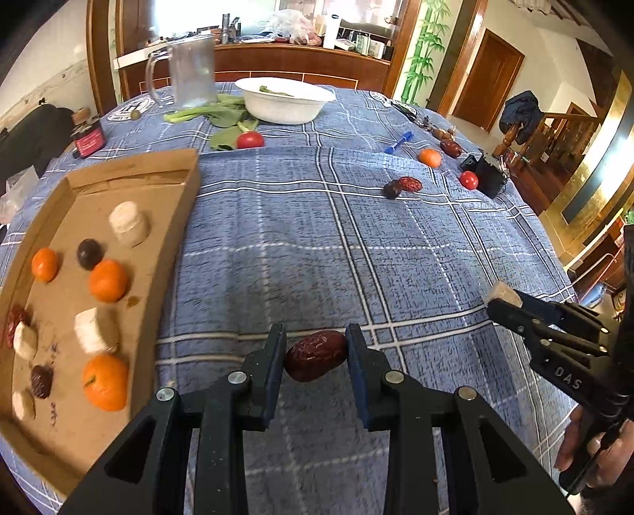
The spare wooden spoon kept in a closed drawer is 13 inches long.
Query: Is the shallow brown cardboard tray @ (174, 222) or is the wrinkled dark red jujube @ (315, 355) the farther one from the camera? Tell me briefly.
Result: Looks like the shallow brown cardboard tray.
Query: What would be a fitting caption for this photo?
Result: Gripper reaching over a food-strewn table
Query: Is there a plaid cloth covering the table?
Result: Yes, a plaid cloth covers the table.
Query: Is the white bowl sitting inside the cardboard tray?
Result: No, the white bowl is on the cloth, outside the tray.
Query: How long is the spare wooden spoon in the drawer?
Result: The spare wooden spoon is 13 inches long.
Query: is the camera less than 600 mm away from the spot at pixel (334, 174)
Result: yes
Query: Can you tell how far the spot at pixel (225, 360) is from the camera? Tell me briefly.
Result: Somewhere near 135 mm.
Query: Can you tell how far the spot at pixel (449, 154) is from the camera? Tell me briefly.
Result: That's 362 mm.
